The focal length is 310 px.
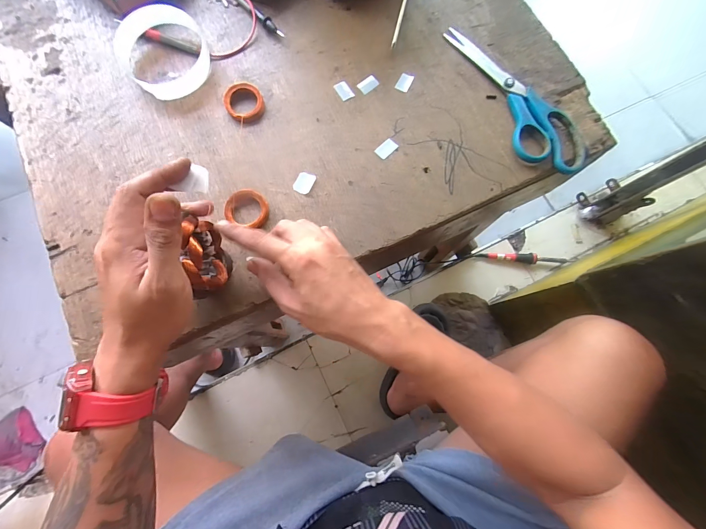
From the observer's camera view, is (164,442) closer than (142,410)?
No

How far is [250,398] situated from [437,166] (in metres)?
0.682

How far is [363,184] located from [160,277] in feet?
0.722

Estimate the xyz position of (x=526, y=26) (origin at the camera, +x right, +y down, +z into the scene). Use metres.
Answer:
(0.228, -0.313, 0.408)

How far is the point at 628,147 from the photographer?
1251 millimetres

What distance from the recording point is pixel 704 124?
3.357 feet

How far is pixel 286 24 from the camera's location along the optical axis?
0.398m

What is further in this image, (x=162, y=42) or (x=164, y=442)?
(x=164, y=442)

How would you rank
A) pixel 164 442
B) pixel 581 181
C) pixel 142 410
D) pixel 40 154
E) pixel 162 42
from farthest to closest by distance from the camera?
pixel 581 181 → pixel 164 442 → pixel 162 42 → pixel 40 154 → pixel 142 410

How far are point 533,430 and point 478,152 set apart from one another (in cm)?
28.5

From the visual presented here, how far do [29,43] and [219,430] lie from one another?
75.9cm

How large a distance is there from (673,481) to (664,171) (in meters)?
0.619

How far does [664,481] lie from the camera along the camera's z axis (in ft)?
1.511

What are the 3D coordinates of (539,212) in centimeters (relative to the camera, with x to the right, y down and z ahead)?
(64.0, -17.7, 106.5)

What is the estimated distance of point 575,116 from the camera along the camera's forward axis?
38.2 cm

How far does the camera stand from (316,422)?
2.435ft

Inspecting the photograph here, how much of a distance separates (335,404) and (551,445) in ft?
1.889

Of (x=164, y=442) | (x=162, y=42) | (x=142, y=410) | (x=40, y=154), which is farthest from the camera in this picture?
(x=164, y=442)

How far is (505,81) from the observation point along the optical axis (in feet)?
1.240

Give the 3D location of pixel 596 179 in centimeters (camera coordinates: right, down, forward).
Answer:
(87.2, -30.5, 111.3)

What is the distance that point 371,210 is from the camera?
34.1 centimetres

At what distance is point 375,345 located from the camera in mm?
252

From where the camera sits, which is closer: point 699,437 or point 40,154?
point 40,154
